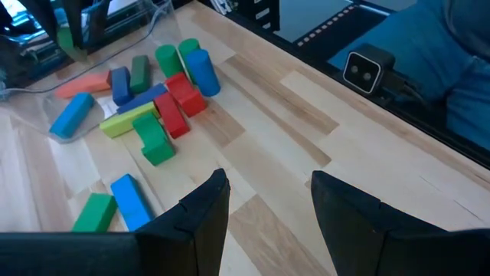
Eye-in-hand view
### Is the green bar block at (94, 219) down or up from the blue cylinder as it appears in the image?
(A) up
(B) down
B

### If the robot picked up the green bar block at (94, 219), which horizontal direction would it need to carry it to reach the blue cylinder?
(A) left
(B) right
B

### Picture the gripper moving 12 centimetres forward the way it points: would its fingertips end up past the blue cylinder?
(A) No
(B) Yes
A

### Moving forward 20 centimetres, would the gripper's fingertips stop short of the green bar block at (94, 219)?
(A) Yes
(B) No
B

